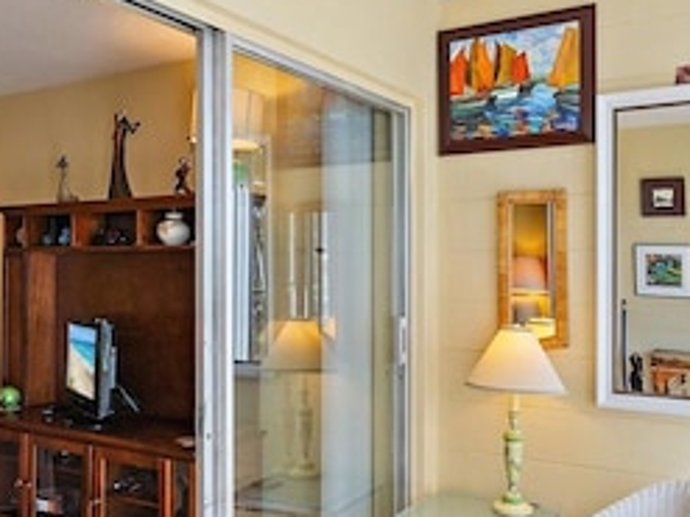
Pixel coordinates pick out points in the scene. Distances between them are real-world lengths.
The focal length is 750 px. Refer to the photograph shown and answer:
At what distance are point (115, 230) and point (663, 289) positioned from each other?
2.66 metres

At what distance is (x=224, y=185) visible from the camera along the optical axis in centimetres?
219

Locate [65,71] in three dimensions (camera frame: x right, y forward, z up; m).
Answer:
(-1.54, 4.03, 1.02)

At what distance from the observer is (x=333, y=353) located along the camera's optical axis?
9.51 ft

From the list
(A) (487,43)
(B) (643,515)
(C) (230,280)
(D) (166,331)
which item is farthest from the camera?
(D) (166,331)

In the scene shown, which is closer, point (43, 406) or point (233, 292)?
point (233, 292)

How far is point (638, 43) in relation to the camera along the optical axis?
2961mm

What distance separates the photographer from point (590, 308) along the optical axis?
9.88 ft

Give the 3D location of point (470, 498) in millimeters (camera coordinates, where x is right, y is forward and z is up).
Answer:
(522, 3179, -1026)

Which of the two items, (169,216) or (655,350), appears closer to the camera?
(655,350)

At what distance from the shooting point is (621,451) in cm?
292

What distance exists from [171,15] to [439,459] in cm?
221

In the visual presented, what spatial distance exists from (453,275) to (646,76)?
1076mm

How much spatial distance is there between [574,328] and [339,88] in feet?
4.34

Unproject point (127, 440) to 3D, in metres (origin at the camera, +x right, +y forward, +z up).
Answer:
(-1.03, 3.39, -0.85)

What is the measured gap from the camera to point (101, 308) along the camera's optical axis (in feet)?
13.6

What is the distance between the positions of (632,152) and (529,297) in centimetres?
68

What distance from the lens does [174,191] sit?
3.84 meters

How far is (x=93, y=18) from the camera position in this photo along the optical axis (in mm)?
3232

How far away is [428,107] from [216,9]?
4.76 ft

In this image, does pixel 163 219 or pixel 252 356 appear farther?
pixel 163 219

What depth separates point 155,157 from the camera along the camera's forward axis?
12.9ft

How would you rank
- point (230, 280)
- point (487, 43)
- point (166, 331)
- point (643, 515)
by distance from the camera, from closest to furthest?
point (230, 280) → point (643, 515) → point (487, 43) → point (166, 331)
